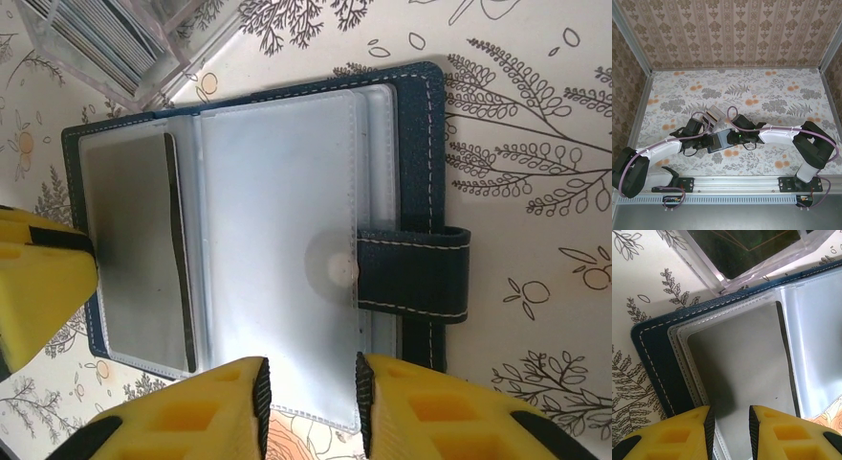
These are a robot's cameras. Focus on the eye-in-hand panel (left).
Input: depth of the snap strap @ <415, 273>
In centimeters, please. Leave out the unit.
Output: 9.0
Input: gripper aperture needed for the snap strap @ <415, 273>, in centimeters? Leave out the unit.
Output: 2.6
